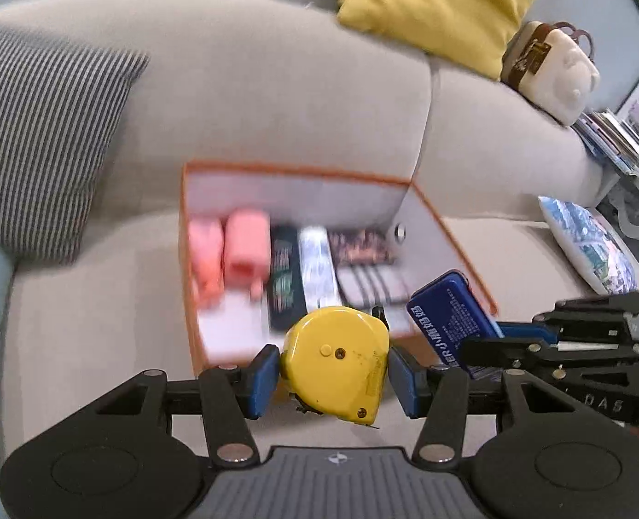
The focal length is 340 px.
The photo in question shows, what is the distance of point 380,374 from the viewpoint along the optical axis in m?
0.143

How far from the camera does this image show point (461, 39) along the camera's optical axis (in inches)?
19.18

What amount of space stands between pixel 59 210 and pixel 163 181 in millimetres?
150

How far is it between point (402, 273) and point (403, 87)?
0.974 ft

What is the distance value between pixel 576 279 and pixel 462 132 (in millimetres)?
463

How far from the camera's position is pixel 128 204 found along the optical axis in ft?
1.326

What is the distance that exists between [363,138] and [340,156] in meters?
0.047

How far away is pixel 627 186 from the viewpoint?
94.3 centimetres

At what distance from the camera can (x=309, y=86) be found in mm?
433

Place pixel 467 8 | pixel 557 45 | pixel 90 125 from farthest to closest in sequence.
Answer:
pixel 557 45, pixel 467 8, pixel 90 125

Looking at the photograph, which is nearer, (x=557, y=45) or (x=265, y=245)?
(x=265, y=245)

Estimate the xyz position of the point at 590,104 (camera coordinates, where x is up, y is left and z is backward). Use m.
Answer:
(0.558, -0.931, -0.832)

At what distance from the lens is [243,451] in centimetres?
6.1

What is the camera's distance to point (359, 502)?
0.046m

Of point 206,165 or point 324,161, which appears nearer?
point 206,165

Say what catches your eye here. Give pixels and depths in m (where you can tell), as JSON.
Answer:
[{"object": "yellow pillow", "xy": [432, 5], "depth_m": 0.419}, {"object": "yellow tape measure", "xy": [338, 361], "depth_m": 0.141}, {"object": "orange box", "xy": [188, 295]}, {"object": "beige sofa seat", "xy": [82, 331], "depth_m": 0.289}]

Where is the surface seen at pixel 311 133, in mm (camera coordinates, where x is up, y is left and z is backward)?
(178, 12, -468)

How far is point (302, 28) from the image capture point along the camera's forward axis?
396 mm
